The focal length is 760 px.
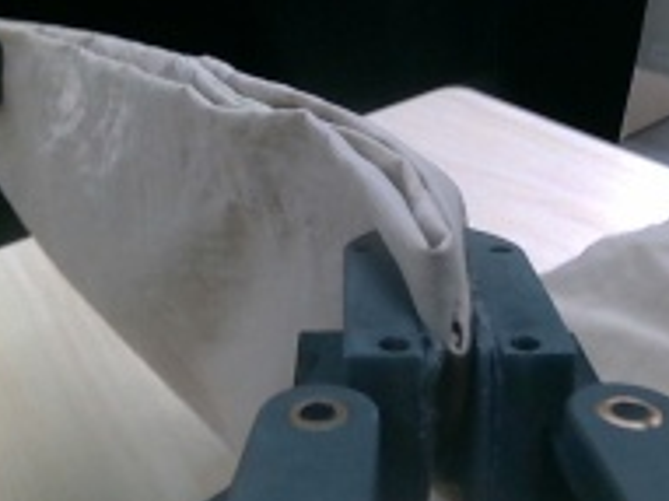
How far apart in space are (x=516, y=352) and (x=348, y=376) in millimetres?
17

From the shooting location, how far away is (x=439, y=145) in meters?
0.672

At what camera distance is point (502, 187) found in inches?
23.65

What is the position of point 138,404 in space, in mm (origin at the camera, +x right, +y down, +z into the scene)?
(-111, 87, 436)

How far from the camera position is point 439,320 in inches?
3.52

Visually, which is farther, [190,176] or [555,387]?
[190,176]

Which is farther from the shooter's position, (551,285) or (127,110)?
(551,285)

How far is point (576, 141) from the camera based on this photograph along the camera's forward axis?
0.654 meters

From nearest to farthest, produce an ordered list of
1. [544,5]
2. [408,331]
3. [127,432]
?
[408,331] → [127,432] → [544,5]

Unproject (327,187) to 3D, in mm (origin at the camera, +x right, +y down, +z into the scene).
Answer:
(-1, -10, 127)

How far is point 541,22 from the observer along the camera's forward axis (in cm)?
152.6

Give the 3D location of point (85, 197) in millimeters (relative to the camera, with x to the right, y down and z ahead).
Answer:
(-66, -14, 203)

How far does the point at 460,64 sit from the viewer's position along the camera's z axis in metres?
1.645

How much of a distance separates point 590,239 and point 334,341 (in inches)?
18.55

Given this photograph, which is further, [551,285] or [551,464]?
[551,285]

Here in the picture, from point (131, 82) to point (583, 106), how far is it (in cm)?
149.9

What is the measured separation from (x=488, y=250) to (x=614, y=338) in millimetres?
315

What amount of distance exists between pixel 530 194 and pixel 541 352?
52.8 centimetres

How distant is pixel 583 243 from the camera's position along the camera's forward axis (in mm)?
524

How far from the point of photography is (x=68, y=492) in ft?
1.273

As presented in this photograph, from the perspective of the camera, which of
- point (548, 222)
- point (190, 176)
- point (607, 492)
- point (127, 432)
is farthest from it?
point (548, 222)

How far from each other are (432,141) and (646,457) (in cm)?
63.3

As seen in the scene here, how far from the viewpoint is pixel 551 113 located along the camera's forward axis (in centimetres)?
160.3
